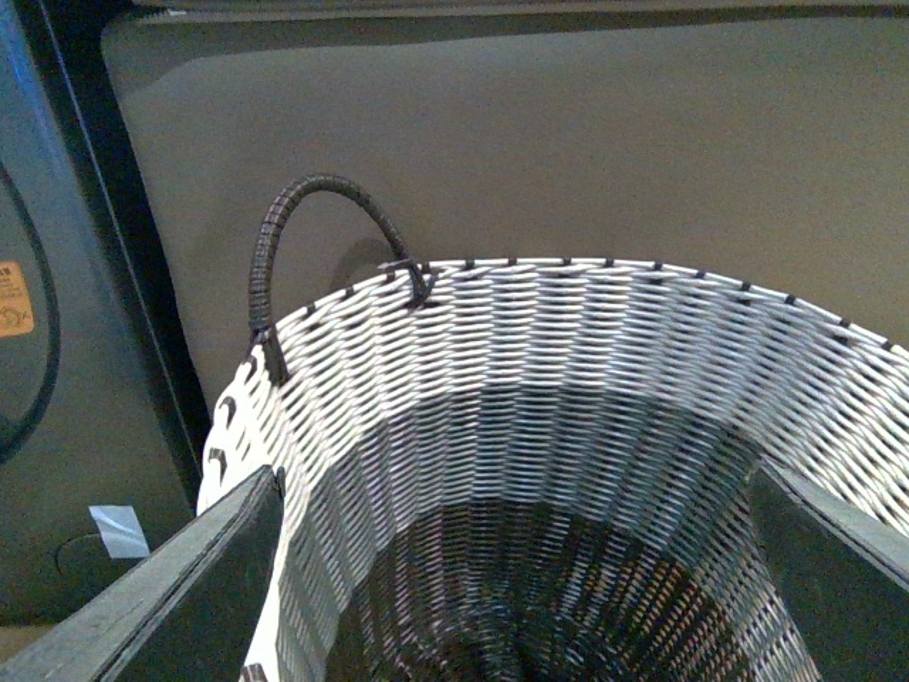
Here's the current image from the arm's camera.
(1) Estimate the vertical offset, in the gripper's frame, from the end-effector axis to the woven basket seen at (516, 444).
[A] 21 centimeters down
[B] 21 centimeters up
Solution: [A] 21 centimeters down
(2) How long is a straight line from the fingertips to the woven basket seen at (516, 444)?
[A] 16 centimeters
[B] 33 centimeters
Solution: [B] 33 centimeters
